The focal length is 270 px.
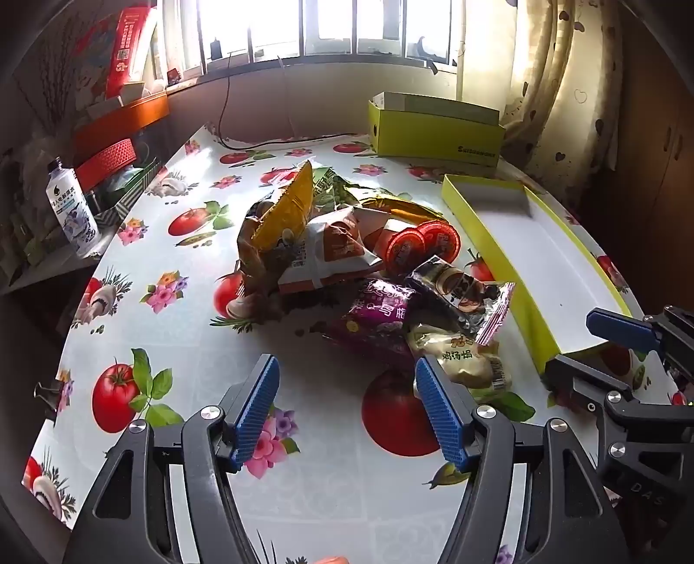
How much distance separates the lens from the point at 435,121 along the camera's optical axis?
1.341 ft

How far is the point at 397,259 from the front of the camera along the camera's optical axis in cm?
22.6

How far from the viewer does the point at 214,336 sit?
199 mm

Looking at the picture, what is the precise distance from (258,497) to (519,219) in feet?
1.425

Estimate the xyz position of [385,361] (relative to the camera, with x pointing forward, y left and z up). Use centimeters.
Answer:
(17.4, -2.7, -4.7)

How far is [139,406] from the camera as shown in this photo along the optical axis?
15.1 cm

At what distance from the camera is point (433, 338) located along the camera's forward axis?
0.178 meters

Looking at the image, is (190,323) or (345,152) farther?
(345,152)

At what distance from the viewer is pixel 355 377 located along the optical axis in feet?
0.590

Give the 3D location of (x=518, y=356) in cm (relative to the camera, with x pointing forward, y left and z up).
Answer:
(18.3, -14.4, -5.4)

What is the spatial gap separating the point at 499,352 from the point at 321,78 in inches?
29.46

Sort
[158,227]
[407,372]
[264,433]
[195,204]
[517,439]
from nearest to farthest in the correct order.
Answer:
[517,439]
[264,433]
[407,372]
[158,227]
[195,204]

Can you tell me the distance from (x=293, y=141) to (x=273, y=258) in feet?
1.481

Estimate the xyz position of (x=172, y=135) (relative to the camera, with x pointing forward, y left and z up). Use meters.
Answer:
(0.564, 0.511, 0.462)

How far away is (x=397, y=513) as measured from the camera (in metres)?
0.115

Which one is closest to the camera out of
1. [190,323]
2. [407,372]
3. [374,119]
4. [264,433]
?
[264,433]

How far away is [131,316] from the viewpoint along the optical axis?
21.0 centimetres

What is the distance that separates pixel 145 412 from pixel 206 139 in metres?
0.577

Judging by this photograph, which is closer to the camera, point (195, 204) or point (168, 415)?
point (168, 415)

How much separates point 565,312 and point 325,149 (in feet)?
1.671

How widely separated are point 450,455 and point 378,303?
0.120 metres

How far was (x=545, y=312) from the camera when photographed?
20.8 centimetres

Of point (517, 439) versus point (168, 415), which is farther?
point (168, 415)
